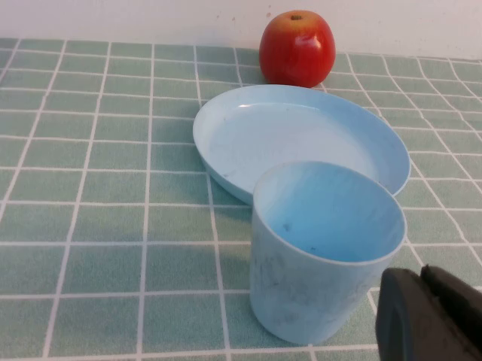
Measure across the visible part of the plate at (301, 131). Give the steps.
Real span ≈ 18.8 cm
Edges: (196, 148), (397, 135)
Apparent span = √((397 - 196)² + (148 - 135)²) = 201 px
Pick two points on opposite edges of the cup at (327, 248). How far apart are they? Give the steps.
Real span ≈ 10.3 cm
Edges: (324, 340), (330, 164)
Apparent span = √((330 - 324)² + (340 - 164)²) = 176 px
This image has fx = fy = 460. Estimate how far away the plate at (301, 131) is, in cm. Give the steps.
Depth = focal length × real span / apparent span = 460 × 18.8 / 201 = 43.0 cm
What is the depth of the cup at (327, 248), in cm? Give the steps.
Depth = focal length × real span / apparent span = 460 × 10.3 / 176 = 26.9 cm
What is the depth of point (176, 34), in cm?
55.4
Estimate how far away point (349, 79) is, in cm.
54.8
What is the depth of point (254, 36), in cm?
56.9
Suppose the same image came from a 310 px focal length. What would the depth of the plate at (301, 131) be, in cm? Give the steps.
Depth = focal length × real span / apparent span = 310 × 18.8 / 201 = 29.0 cm
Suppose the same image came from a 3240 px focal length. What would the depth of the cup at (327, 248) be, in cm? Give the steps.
Depth = focal length × real span / apparent span = 3240 × 10.3 / 176 = 189.6 cm
